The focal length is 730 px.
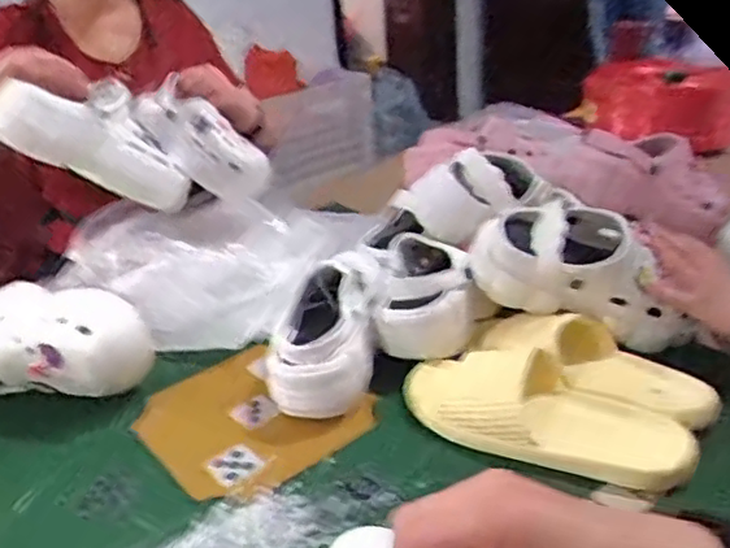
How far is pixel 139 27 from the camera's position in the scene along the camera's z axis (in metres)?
1.239

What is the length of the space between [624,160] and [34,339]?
0.712m

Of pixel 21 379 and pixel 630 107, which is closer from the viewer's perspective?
pixel 21 379

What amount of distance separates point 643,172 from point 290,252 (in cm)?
50.0

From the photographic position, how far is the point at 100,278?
1.011m

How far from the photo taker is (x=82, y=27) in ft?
4.106

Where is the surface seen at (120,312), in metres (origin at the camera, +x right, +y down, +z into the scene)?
(-0.257, 0.040, 0.769)

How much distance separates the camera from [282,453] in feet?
2.347

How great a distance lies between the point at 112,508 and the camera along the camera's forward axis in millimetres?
668

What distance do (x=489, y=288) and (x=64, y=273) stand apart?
2.340 feet

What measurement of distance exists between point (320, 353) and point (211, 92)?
632 mm

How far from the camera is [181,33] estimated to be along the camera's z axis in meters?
1.311

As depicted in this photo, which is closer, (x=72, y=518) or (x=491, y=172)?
(x=72, y=518)

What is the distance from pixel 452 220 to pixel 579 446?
1.023 ft

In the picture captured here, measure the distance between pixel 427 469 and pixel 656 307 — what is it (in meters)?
0.306

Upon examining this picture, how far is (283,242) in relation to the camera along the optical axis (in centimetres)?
107.8

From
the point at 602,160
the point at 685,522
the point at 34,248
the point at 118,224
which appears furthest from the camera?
the point at 34,248

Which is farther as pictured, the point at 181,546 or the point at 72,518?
the point at 72,518

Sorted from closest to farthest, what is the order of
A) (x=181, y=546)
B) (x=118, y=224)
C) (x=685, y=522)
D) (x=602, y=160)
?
1. (x=685, y=522)
2. (x=181, y=546)
3. (x=602, y=160)
4. (x=118, y=224)

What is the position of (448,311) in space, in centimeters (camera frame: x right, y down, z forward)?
(8.9, 3.9, 77.9)

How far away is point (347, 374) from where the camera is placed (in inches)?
28.48

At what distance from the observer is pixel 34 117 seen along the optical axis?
0.786m

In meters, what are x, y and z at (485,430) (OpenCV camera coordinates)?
(0.111, 0.144, 0.675)
